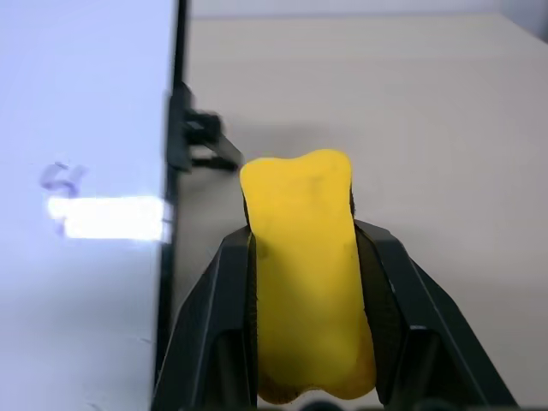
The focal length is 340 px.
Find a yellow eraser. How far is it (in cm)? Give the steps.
Location: (306, 265)
Endpoints: (297, 158), (318, 389)
Span in the image = √((318 - 297)² + (389 - 158)²) = 232 px
Physical span ≈ 6.4 cm
Distance = focal length × physical span / span in the image = 340 × 6.4 / 232 = 9.4 cm
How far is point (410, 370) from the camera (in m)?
0.065
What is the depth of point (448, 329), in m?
0.061
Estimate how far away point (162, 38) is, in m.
0.139
